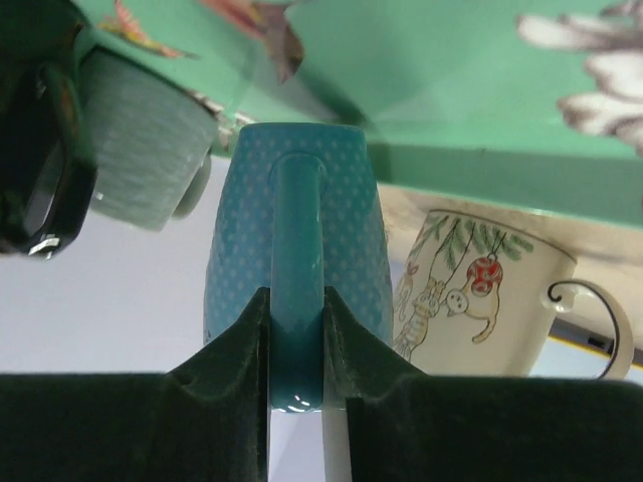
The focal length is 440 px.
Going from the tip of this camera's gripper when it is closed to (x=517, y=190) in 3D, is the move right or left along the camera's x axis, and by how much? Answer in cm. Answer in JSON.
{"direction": "right", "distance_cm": 7.5}

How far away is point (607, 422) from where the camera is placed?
0.033 meters

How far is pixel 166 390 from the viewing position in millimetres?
35

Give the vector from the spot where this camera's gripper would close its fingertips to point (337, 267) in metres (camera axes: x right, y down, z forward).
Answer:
(0.013, -0.009, 0.000)

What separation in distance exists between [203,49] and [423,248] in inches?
7.34

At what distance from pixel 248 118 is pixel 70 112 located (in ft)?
0.353

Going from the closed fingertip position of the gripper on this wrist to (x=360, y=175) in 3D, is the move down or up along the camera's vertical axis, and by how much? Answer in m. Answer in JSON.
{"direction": "up", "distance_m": 0.042}

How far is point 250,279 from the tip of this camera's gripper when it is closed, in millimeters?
18

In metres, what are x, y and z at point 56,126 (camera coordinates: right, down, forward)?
(-0.102, -0.044, 0.164)

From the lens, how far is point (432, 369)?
0.265m

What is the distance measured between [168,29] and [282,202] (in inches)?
3.54

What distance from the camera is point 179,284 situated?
1.788ft

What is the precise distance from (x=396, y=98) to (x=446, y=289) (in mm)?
155

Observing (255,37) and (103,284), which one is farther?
(103,284)

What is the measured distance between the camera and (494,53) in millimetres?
102

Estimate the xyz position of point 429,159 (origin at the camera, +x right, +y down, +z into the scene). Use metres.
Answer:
(0.043, -0.033, 0.179)

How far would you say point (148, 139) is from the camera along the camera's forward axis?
0.241m

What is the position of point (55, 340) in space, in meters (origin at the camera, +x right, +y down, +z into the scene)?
(-0.268, 0.101, 0.424)

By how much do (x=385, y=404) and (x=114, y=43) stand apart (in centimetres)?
23.6

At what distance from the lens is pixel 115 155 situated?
0.234m

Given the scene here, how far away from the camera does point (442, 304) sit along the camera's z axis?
270 millimetres

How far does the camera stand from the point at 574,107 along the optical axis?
4.32 inches

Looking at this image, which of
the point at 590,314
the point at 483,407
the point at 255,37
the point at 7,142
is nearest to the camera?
the point at 483,407

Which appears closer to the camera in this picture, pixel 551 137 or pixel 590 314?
pixel 551 137

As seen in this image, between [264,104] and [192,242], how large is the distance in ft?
1.177

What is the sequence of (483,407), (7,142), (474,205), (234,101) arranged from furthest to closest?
(474,205), (234,101), (7,142), (483,407)

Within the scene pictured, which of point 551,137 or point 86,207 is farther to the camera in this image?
point 86,207
